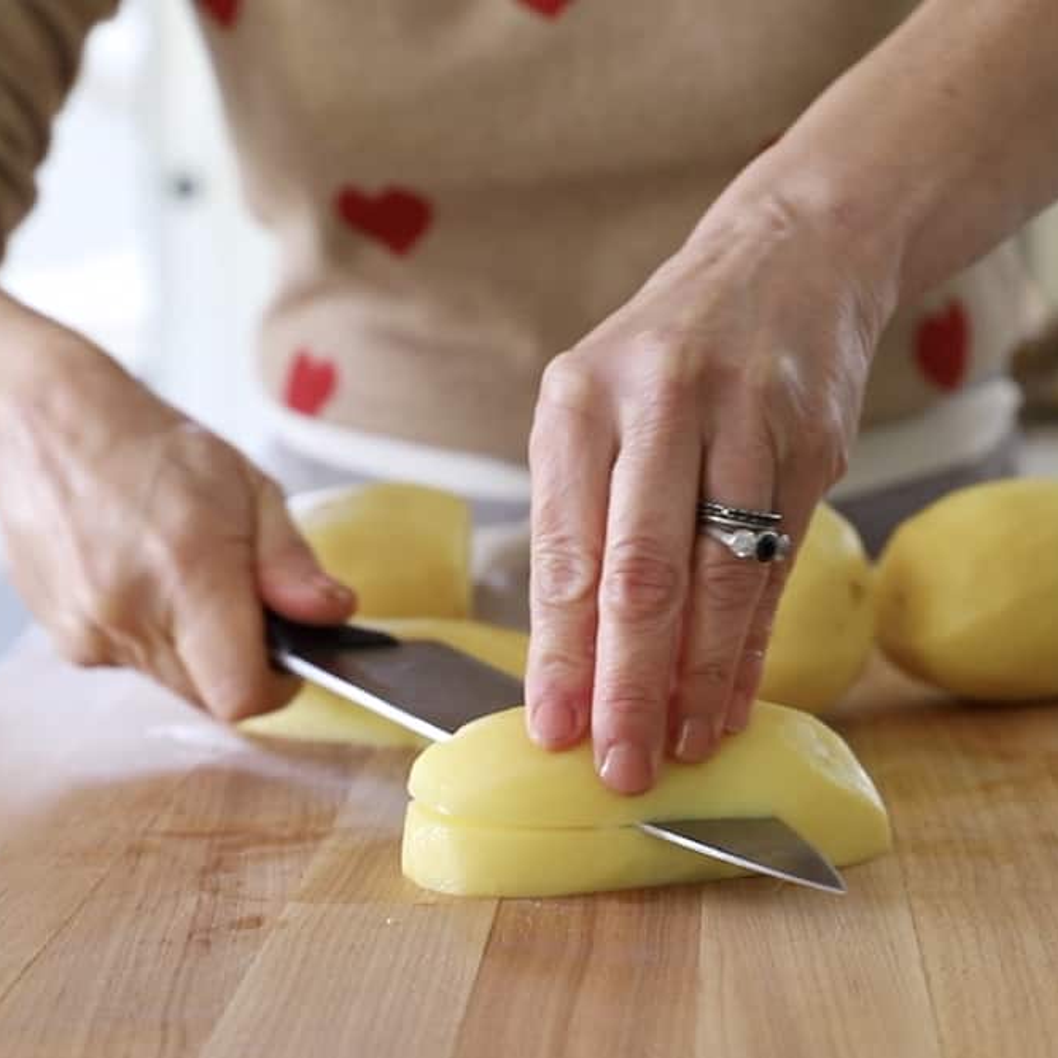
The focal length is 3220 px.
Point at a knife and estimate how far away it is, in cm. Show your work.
Location: (484, 688)
Edge pixels: (266, 619), (839, 883)
Size in the image = √((839 − 266)² + (883 − 619)²) = 631 px
Actual size ≈ 19.2 cm
Distance from the camera = focal length × actual size ÷ size in the image = 3220 × 19.2 ÷ 631 = 98.0 cm
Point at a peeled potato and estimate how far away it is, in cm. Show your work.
Location: (589, 826)
Edge pixels: (406, 826), (875, 791)
Size in the image = √((875 − 406)² + (826 − 791)²) = 470 px
Actual size ≈ 13.2 cm
Distance from the camera = focal length × actual size ÷ size in the image = 3220 × 13.2 ÷ 470 = 90.4 cm
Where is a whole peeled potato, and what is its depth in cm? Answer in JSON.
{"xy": [1030, 587], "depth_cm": 105.2}
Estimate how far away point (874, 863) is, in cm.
92.3
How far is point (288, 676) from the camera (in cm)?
102.0
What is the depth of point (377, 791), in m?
0.989
